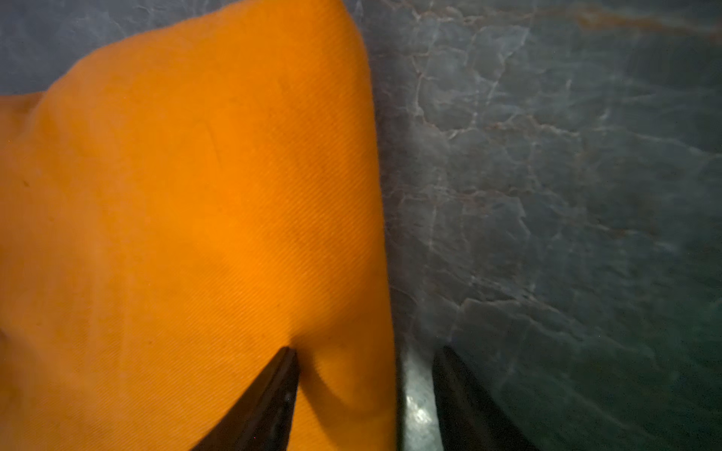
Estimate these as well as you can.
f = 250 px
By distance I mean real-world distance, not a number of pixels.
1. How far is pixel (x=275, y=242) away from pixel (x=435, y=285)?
0.06 meters
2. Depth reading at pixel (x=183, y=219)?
0.11 meters
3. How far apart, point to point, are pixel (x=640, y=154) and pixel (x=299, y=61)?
0.11 meters
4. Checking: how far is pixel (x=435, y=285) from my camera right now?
0.09 meters
